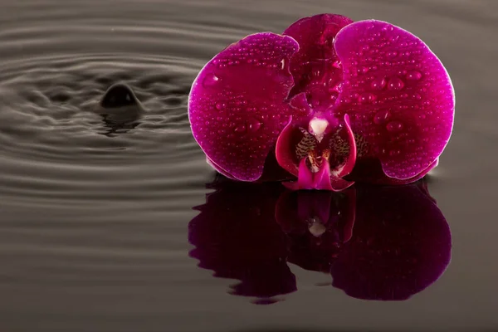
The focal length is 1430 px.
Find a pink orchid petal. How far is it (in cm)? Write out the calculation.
Position in the image: (394, 96)
Endpoints: (364, 21), (422, 171)
Size in the image = √((422 − 364)² + (171 − 21)²) = 161 px
Actual size ≈ 5.5 cm
Depth = focal length × actual size / size in the image = 1430 × 5.5 / 161 = 48.9 cm
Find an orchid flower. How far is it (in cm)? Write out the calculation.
Position in the image: (325, 104)
Endpoints: (188, 106), (452, 101)
Size in the image = √((452 − 188)² + (106 − 101)²) = 264 px
Actual size ≈ 9.0 cm
Depth = focal length × actual size / size in the image = 1430 × 9.0 / 264 = 48.8 cm
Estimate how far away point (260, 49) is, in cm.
48.5
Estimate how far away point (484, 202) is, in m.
0.494
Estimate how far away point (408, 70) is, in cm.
48.7
